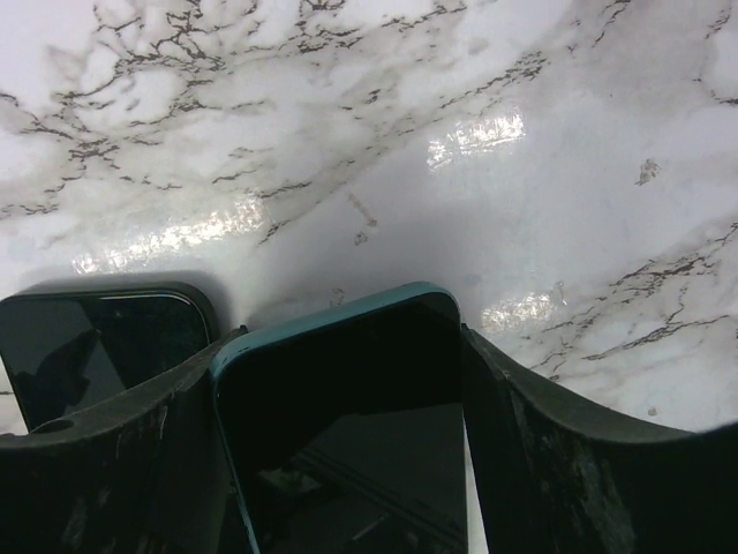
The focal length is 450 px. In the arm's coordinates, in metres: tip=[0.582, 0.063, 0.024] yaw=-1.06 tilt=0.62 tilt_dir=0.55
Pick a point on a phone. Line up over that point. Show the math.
Phone: at (339, 398)
Going straight down, the gripper lands at: (353, 339)
Offset right in the image ≈ -0.002 m
Offset up in the image ≈ -0.008 m
Image right, in the arm's axes = (cos(yaw), sin(yaw)) = (cos(-1.06), sin(-1.06)) = (0.489, -0.872)
Image up, in the arm's axes = (-sin(yaw), cos(yaw)) = (0.872, 0.489)
Move = offset right × image right + offset up × image up = -0.002 × (0.489, -0.872) + (-0.008) × (0.872, 0.489) = (-0.008, -0.002) m
Target = tip + move = (0.582, 0.063) + (-0.008, -0.002) = (0.574, 0.061) m
Length of the move = √((-0.008)² + (-0.002)²) = 0.008 m
Lined up before the move (within 0.02 m)? 0.008 < 0.02, so yes
